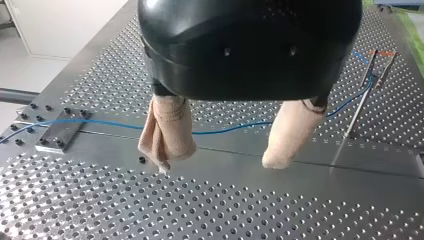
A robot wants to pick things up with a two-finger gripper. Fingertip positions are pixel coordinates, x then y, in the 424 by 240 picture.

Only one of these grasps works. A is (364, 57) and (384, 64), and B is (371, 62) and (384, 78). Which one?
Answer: B

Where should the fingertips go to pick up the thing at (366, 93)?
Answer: [[349, 63], [406, 77]]

